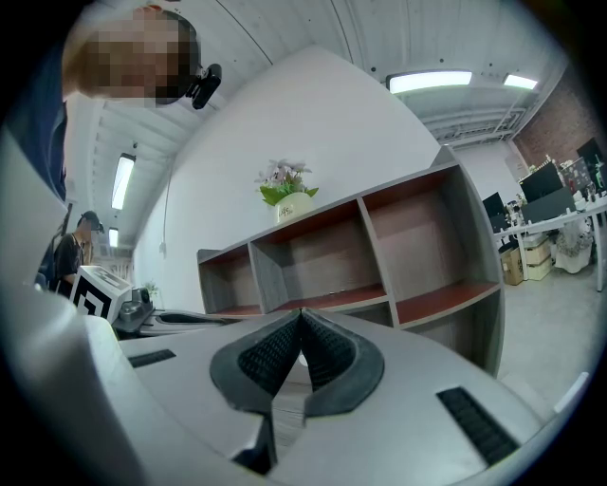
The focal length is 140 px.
In this image, the depth of the spot at pixel <361, 132> is roughly 42.4 cm.
In this image, the depth of the spot at pixel <413, 316> is roughly 23.1 cm.
In this image, the depth of the spot at pixel <434, 239> is roughly 31.5 cm.
In this image, the depth of the spot at pixel <373, 319> is roughly 35.8 cm.
In this image, the depth of the spot at pixel <272, 181> is roughly 35.0 cm.
